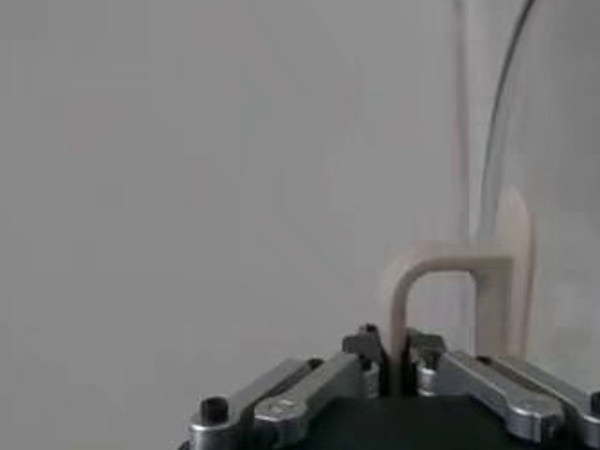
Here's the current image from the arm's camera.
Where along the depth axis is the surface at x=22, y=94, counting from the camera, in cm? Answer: 52.0 centimeters, roughly.
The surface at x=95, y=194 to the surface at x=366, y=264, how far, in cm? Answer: approx 25.3 centimeters
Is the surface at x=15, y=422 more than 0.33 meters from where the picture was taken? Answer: yes
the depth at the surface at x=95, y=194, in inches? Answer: I'd say 21.3 inches.
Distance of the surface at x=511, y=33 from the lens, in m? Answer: Estimated at 0.384 meters.
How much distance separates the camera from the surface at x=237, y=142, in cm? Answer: Roughly 53.1 centimeters from the viewpoint.
